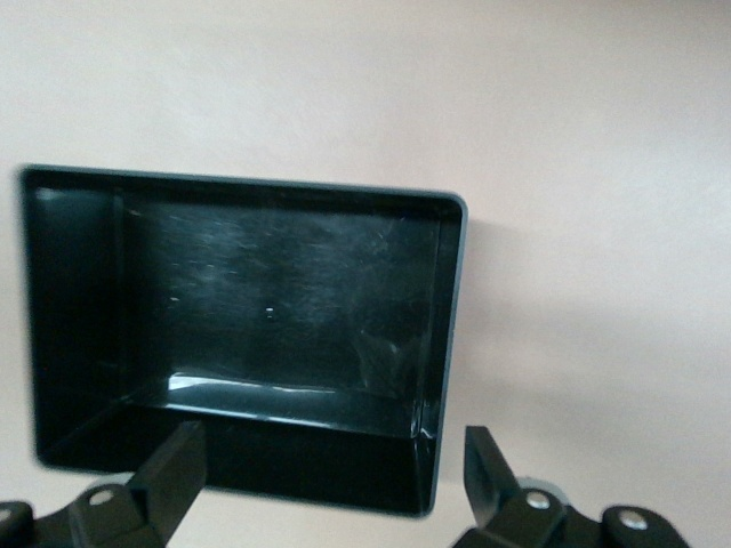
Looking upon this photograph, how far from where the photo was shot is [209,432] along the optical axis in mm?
383

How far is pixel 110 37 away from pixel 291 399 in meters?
0.363

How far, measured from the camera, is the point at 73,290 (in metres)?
0.355

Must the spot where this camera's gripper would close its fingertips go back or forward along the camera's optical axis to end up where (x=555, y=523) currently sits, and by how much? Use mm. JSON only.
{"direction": "back", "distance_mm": 67}

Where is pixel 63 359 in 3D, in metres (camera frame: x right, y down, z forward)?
(-0.243, 0.066, 0.348)

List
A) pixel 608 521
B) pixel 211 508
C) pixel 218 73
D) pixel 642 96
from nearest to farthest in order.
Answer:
pixel 608 521 < pixel 642 96 < pixel 218 73 < pixel 211 508

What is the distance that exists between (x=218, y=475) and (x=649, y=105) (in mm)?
447

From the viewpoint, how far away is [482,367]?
398mm

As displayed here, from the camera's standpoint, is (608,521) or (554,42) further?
(554,42)

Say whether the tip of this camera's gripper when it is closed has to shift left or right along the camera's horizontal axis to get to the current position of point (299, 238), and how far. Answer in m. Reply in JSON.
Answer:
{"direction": "left", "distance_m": 0.048}

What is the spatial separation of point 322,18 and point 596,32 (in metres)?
0.223

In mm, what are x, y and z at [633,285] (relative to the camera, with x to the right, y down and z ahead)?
(226, 9, 375)

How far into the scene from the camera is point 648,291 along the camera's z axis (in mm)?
374

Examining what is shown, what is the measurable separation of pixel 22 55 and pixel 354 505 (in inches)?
19.07

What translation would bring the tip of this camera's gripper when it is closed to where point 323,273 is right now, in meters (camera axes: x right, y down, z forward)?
(-0.028, -0.062, 0.220)

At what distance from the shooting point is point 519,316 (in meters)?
0.389

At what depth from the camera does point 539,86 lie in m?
0.360

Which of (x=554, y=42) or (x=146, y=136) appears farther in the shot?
(x=146, y=136)

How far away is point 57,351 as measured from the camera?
344mm

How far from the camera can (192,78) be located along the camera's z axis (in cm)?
38.7

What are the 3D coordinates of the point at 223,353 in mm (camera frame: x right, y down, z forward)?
(-134, 72, 407)

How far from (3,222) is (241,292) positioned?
255 millimetres

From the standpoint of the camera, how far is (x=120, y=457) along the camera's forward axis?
0.341 meters

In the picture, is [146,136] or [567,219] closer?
[567,219]

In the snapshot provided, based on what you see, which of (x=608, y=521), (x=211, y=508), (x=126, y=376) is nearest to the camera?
(x=608, y=521)

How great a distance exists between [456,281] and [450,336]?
0.040 metres

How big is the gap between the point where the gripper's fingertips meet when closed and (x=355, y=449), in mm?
231
